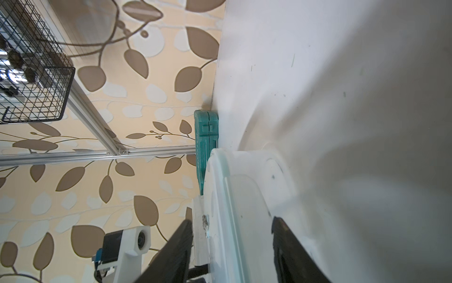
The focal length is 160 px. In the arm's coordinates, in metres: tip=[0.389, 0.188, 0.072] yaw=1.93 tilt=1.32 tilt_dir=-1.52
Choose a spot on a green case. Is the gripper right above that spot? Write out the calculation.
Green case: pixel (206, 118)
Spot straight below the gripper: (320, 212)
Gap right in the image ~ -0.346 m
Gap up in the image ~ 0.048 m
Image right, in the arm's axes = (cos(yaw), sin(yaw)) = (cos(1.93), sin(1.93)) = (-0.352, 0.936)
Image up, in the arm's axes = (-sin(yaw), cos(yaw)) = (-0.936, -0.352)
Move = gap right * image right + gap up * image up = -0.346 * (-0.352, 0.936) + 0.048 * (-0.936, -0.352) = (0.077, -0.341) m
New position = tip + move = (0.389, 0.188) + (0.077, -0.341) = (0.466, -0.153) m
Distance to move = sqrt(0.077**2 + (-0.341)**2) = 0.350 m
Lined up (within 0.02 m)? 0.350 >= 0.02, so no
